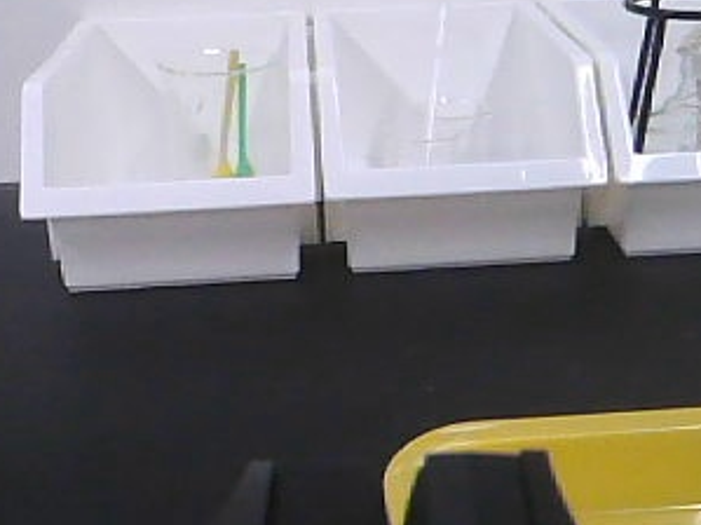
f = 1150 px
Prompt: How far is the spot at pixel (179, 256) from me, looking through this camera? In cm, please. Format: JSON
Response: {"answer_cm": 64.3}

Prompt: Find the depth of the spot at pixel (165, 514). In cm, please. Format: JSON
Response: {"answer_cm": 45.3}

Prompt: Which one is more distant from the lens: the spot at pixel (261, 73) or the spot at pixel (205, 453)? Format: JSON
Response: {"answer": "spot at pixel (261, 73)"}

